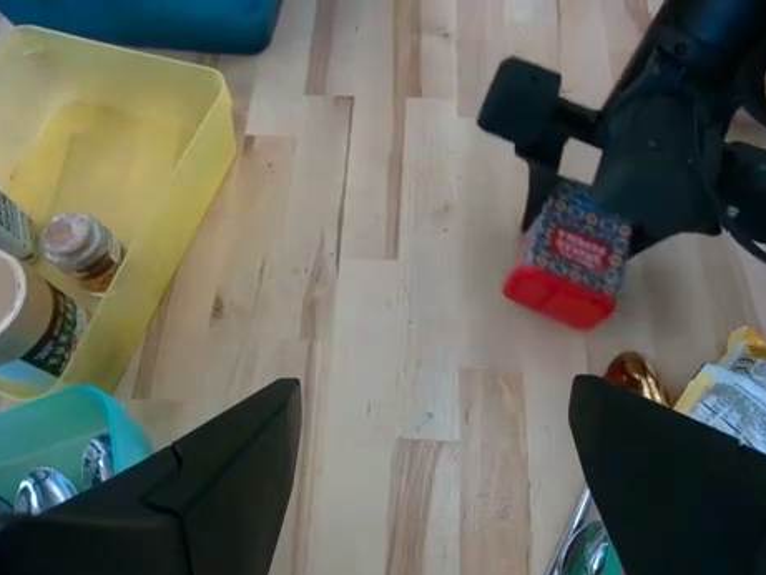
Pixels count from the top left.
Operator: Determine the axial distance between the fingertips and the tin seen at (569, 263). Tell me briefly.
Robot: The tin seen at (569, 263) is 22.6 cm ahead.
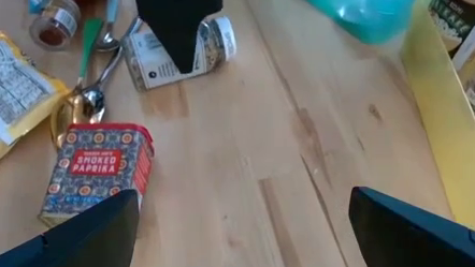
Operator: Determine the axial distance between the fingertips and the red paprika tin seen at (98, 172). Tell me briefly.
Robot: The red paprika tin seen at (98, 172) is 13.9 cm ahead.
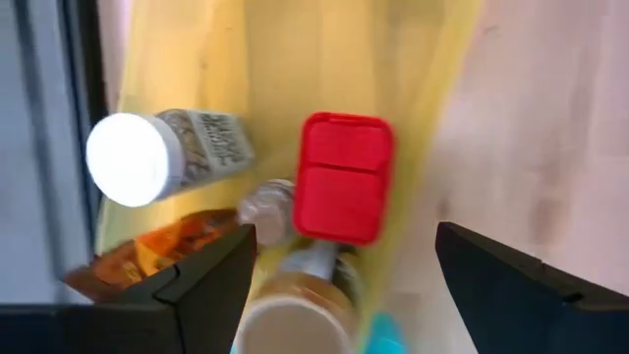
Operator: Determine the axial distance between the fingertips and the white-capped spice jar. Tell me briefly.
Robot: The white-capped spice jar is 4.3 cm ahead.
